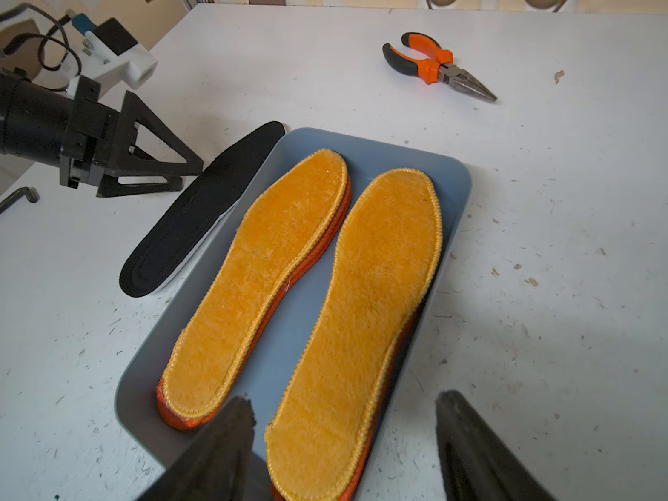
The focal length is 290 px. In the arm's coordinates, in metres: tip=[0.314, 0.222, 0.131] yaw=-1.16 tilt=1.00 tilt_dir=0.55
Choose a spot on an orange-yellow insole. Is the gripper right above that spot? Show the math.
Orange-yellow insole: at (388, 249)
Going straight down, the gripper lands at: (373, 419)
Gap right in the image: about 0.018 m
Gap up in the image: about 0.106 m
Image right, in the arm's axes = (cos(yaw), sin(yaw)) = (cos(-1.16), sin(-1.16)) = (0.399, -0.917)
Image up, in the arm's axes = (-sin(yaw), cos(yaw)) = (0.917, 0.399)
Move = gap right * image right + gap up * image up = 0.018 * (0.399, -0.917) + 0.106 * (0.917, 0.399) = (0.104, 0.026) m
Target = tip + move = (0.314, 0.222) + (0.104, 0.026) = (0.418, 0.248) m
Distance to move = sqrt(0.104^2 + 0.026^2) = 0.107 m
Lined up (within 0.02 m)? 0.107 >= 0.02, so no
